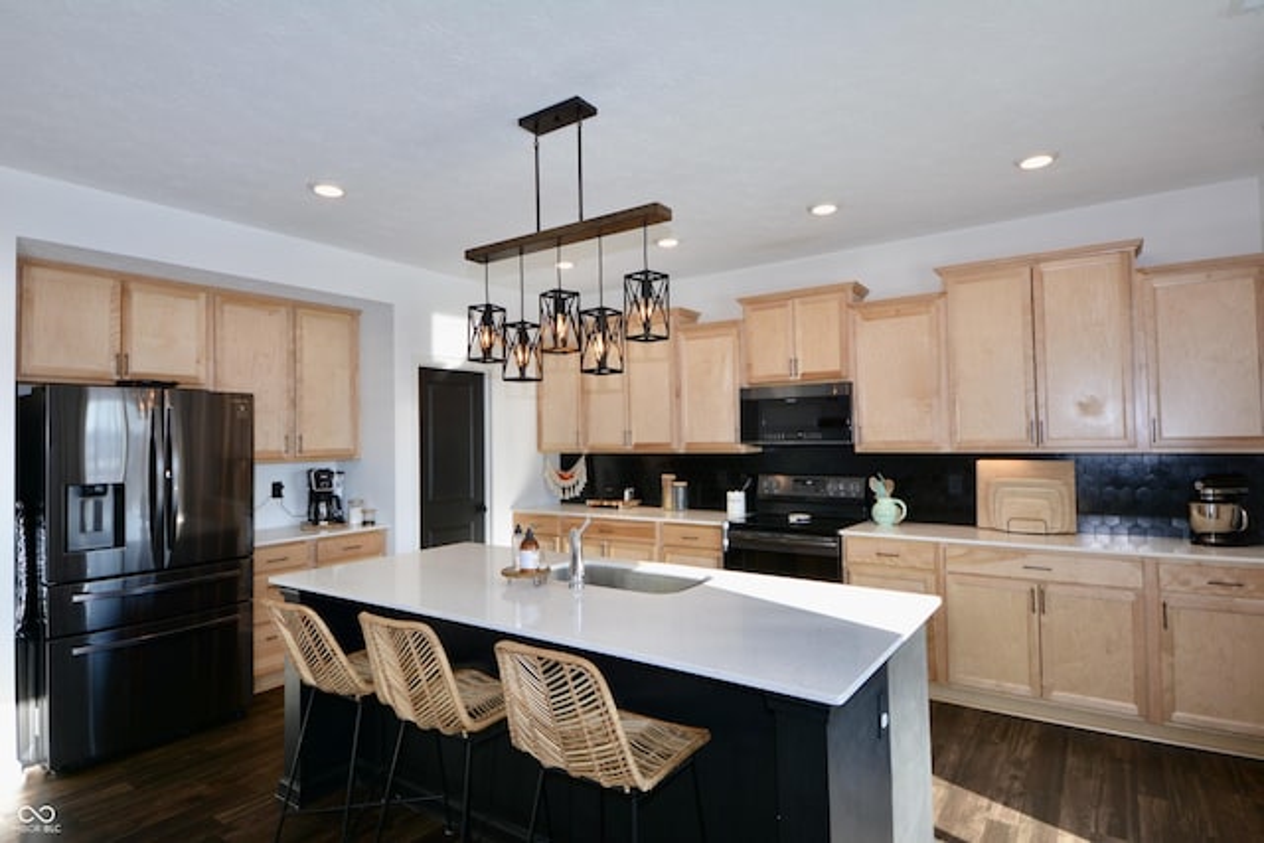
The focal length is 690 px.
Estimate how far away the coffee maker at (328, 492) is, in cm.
468.8
